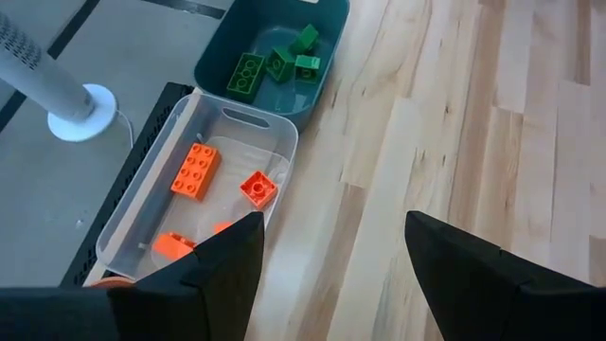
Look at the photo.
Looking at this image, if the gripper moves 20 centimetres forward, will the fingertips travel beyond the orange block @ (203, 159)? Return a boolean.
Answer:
False
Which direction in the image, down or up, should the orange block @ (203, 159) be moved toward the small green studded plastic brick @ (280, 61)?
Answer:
Up
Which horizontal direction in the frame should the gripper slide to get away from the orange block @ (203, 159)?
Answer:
Right
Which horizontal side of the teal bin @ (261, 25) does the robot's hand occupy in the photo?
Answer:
Right
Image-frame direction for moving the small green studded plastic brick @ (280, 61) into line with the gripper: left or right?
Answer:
Right
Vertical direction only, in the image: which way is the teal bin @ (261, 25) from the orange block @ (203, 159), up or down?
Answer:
Up
